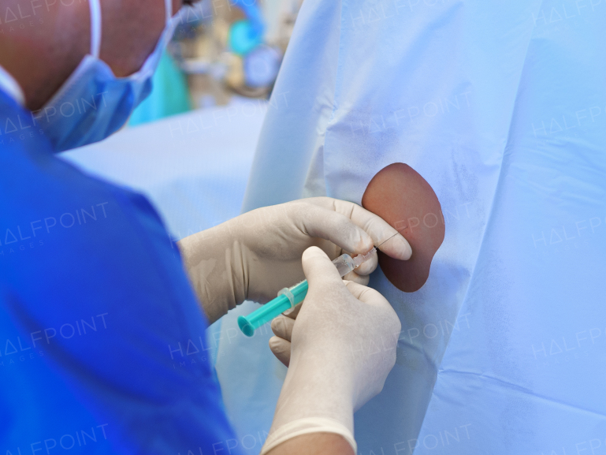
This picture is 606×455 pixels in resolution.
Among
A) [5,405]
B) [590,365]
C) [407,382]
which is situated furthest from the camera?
[407,382]

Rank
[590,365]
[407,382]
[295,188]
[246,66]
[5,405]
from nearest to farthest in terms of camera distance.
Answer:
[5,405] → [590,365] → [407,382] → [295,188] → [246,66]

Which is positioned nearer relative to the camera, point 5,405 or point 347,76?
point 5,405

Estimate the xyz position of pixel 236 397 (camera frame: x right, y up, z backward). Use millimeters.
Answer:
(-114, -295, -1185)

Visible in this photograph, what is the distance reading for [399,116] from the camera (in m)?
0.85

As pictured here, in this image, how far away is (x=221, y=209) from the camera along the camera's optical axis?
1.53 metres

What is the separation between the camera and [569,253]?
0.75 m

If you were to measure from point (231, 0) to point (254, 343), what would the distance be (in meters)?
1.86

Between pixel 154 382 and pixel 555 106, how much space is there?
1.70 ft

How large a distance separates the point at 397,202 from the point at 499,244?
159mm

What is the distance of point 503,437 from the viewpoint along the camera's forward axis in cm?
81

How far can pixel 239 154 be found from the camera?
63.8 inches

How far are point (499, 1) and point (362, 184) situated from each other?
311mm

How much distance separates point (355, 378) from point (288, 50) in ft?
1.75

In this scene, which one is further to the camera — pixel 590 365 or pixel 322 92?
pixel 322 92

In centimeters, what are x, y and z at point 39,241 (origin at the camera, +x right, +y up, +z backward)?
(-19, -1, -50)

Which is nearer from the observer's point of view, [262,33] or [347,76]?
[347,76]

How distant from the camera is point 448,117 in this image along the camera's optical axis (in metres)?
0.80

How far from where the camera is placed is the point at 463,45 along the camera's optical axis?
2.55 feet

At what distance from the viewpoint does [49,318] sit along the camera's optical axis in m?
0.50

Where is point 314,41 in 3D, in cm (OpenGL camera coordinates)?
(2, 28, -98)

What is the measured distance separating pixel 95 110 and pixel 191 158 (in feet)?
3.00

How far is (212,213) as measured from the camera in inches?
59.6
